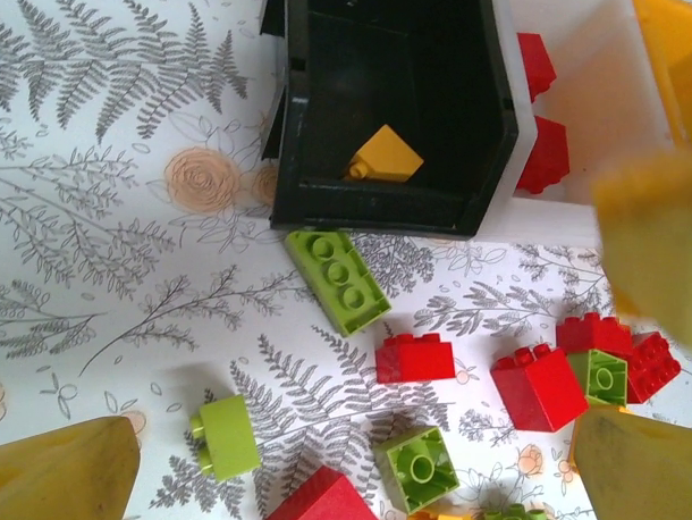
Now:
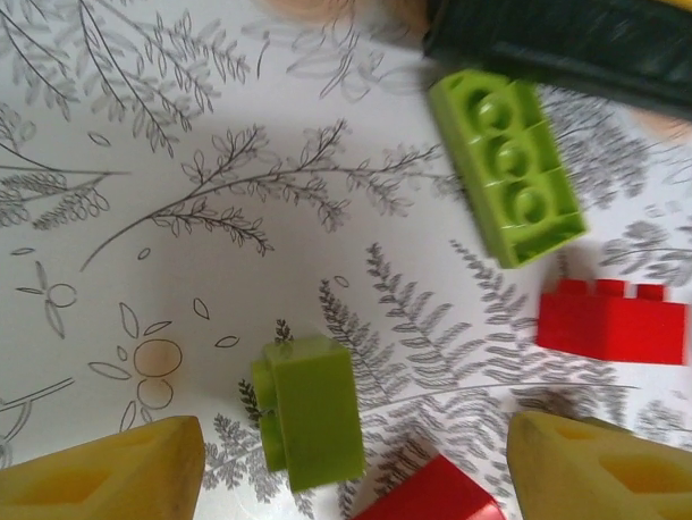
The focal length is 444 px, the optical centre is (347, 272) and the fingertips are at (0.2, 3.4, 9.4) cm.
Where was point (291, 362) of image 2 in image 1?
[209, 404]
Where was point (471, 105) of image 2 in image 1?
[309, 245]
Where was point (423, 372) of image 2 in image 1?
[304, 411]
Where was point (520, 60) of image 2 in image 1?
[323, 223]
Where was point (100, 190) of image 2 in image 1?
[89, 325]
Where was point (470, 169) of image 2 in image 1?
[313, 282]
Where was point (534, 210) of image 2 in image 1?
[357, 300]
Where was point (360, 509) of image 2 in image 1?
[272, 509]
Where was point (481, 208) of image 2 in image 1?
[324, 304]
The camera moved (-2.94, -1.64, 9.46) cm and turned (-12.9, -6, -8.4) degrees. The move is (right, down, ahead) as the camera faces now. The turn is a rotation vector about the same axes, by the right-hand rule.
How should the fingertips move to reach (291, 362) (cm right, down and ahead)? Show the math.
Match in image 1: (209, 404)
Lens distortion: small
Without the rotation = (209, 404) rotated by (12.9, 6, 8.4) degrees = (253, 282)
Parallax in y = 282 − 362 = -80 px
Pixels from centre = 282 − 272 = 10 px
Depth = (focal length × move down − pixels from centre × move ahead) / parallax = (444 × (-1.64) − 10 × 9.46) / (-80) = (-728.16 − 94.6) / (-80) = -822.76 / (-80) = 10.3 cm
Right of the camera = (x − centre x) × depth / focal length = (291 − 347) × 10.3 / 444 = -1.3 cm
Down from the camera = (y − centre y) × depth / focal length = (362 − 272) × 10.3 / 444 = 2.1 cm
Offset = (right, down, depth) − fingertips = (-1.3, 2.1, 10.3) − (0.2, 3.4, 9.4) = (-1.5, -1.3, 0.9) cm
Is that point where the fingertips would close? maybe
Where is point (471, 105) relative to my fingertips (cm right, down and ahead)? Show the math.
Match in image 1: (309, 245)
Lens distortion: small
Without the rotation = (309, 245) rotated by (12.9, 6, 8.4) degrees = (367, 140)
Parallax in x = 367 − 471 = -104 px
Pixels from centre = 367 − 347 = 20 px
Depth = (focal length × move right − pixels from centre × move ahead) / parallax = (444 × (-2.94) − 20 × 9.46) / (-104) = (-1305.36 − 189.2) / (-104) = -1494.56 / (-104) = 14.4 cm
Right of the camera = (x − centre x) × depth / focal length = (471 − 347) × 14.4 / 444 = 4.0 cm
Down from the camera = (y − centre y) × depth / focal length = (105 − 272) × 14.4 / 444 = -5.4 cm
Offset = (right, down, depth) − fingertips = (4.0, -5.4, 14.4) − (0.2, 3.4, 9.4) = (3.8, -8.8, 5.0) cm
Is that point where the fingertips would close? no
